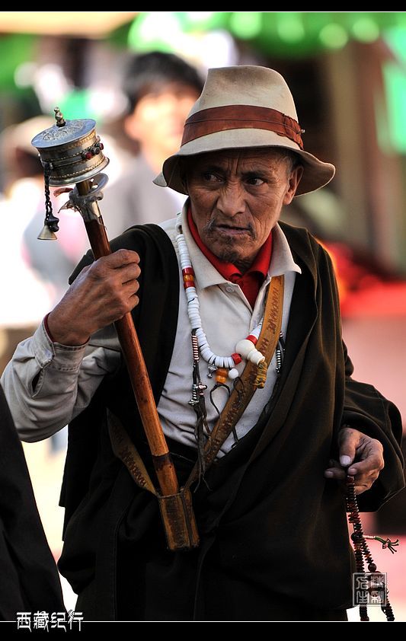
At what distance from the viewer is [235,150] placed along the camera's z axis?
516 centimetres

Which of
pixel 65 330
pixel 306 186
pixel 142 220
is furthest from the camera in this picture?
pixel 142 220

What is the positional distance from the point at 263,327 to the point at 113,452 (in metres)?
0.54

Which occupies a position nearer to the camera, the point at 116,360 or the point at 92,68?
the point at 116,360

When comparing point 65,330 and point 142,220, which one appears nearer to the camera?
point 65,330

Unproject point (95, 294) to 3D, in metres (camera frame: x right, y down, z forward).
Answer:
(-0.26, -0.06, 4.70)

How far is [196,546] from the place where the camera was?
5039 mm

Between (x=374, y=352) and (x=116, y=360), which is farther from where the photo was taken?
(x=374, y=352)

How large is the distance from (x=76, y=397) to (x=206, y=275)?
53cm

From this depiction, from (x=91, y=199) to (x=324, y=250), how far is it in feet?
4.66

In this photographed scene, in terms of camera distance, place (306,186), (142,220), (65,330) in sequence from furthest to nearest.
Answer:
(142,220) > (306,186) > (65,330)

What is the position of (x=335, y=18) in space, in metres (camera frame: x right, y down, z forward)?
(0.78, -1.78, 11.32)

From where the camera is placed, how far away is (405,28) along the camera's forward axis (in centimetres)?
1125

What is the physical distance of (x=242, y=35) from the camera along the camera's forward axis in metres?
11.2

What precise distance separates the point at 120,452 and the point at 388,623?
0.86 meters

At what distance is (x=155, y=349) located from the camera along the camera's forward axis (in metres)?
5.13

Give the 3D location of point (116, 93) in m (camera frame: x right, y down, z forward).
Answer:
(-0.50, -1.33, 11.25)

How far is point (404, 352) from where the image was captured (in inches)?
442

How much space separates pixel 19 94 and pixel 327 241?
6.55 ft

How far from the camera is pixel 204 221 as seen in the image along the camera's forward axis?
5277 mm

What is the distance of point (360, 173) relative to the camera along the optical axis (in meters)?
11.4

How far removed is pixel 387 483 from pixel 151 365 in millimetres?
901

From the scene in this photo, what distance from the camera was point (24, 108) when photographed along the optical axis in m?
11.1
